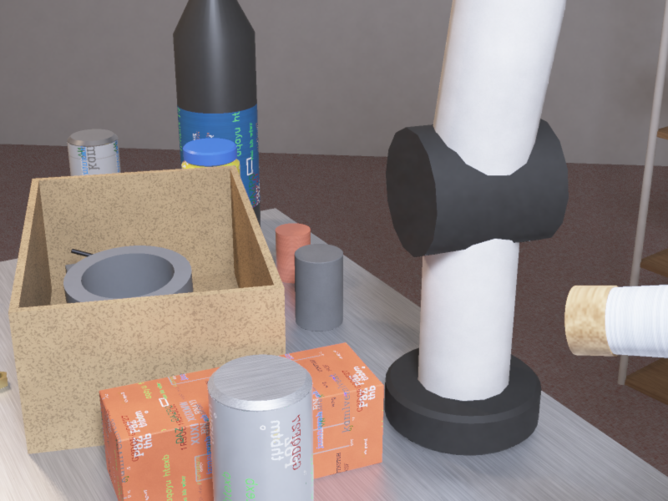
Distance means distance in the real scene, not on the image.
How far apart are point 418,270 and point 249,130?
186.0 centimetres

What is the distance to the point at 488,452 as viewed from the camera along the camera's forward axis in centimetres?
77.0

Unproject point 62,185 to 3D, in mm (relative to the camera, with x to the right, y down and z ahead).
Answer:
(-267, -64, 999)

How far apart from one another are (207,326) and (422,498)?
0.665 feet

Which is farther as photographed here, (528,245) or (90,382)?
(528,245)

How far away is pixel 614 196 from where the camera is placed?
350.1 centimetres

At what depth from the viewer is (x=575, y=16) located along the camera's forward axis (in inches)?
142.94

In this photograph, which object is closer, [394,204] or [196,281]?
[394,204]

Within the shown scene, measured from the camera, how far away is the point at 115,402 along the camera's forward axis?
713mm

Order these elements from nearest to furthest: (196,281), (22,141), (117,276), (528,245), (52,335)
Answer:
1. (52,335)
2. (117,276)
3. (196,281)
4. (528,245)
5. (22,141)

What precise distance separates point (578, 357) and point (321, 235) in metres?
1.005

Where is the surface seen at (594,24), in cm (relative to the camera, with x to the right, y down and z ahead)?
(93.0, -80.8, 363.5)

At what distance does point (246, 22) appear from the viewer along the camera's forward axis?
1082 millimetres

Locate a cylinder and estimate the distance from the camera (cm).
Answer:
[287, 247], 104.2 cm

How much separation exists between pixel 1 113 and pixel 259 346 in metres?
3.522

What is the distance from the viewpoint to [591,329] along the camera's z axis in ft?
1.382

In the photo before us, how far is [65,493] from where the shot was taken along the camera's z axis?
72.8 centimetres

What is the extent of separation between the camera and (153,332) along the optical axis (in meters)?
0.757
